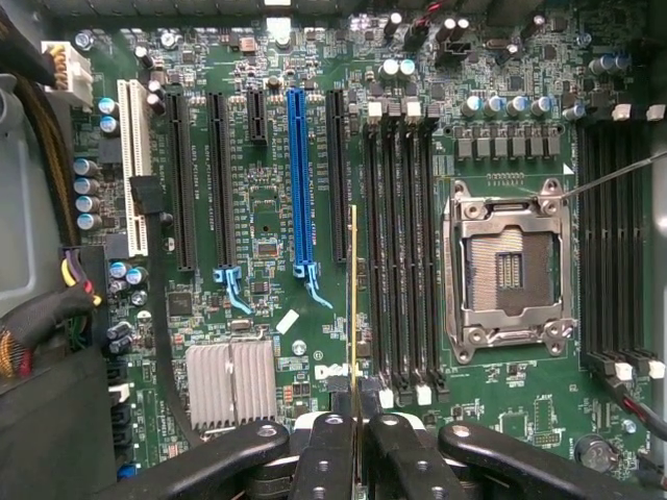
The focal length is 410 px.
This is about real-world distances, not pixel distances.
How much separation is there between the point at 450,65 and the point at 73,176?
207 mm

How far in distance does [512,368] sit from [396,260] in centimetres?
9.3

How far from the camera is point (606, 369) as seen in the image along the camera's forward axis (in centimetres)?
22.1

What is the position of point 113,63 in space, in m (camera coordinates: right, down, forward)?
(-0.112, -0.098, 0.208)

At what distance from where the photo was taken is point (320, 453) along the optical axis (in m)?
0.09

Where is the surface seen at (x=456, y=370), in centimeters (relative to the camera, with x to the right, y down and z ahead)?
(7.1, 6.6, 23.3)

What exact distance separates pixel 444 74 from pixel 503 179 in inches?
2.64

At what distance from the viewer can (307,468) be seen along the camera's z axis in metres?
0.08

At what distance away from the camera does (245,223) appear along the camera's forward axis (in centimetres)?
21.8

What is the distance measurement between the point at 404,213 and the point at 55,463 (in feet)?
0.61

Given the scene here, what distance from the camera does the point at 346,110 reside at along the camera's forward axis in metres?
0.22

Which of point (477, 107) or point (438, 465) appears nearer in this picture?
point (438, 465)

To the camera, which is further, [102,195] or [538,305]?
[538,305]

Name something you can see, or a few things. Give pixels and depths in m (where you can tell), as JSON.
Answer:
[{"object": "ram", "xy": [354, 301]}, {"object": "motherboard", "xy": [261, 188], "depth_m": 0.218}, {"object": "CPU socket", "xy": [509, 272], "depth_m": 0.231}]

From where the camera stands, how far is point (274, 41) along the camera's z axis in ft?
0.71

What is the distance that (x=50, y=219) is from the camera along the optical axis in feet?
0.65

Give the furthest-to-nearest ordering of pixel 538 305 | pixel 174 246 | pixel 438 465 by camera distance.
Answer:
pixel 538 305 → pixel 174 246 → pixel 438 465

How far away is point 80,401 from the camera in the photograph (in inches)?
6.64
